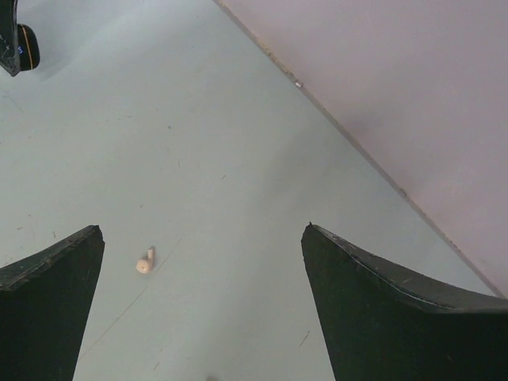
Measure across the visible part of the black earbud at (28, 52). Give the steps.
Real size: about 5.0 cm
Endpoints: (27, 26), (29, 69)
Apparent size = sqrt((29 - 27)^2 + (69 - 26)^2) = 43 px
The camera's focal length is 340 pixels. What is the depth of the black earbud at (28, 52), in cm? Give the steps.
Depth = focal length * real size / apparent size = 340 * 5.0 / 43 = 39.5 cm
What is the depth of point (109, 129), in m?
0.463
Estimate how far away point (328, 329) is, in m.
0.121
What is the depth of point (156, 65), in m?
0.527
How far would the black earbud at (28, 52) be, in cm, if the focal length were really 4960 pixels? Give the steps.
Depth = focal length * real size / apparent size = 4960 * 5.0 / 43 = 576.7 cm
